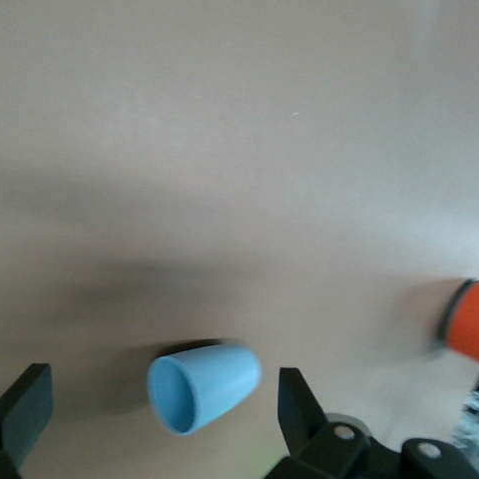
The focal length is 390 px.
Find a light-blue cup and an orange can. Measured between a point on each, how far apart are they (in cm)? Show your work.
Light-blue cup: at (197, 384), depth ≈ 35.8 cm
Orange can: at (473, 324), depth ≈ 82.0 cm
Gap in the image plane ≈ 60.2 cm
Depth gap = 82.0 − 35.8 = 46.2 cm
Distance = √(gap in the image plane² + depth gap²) = √(60.2² + 46.2²) = 75.9 cm
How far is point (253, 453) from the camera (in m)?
0.580
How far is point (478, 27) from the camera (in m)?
0.574
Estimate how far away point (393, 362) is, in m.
0.793
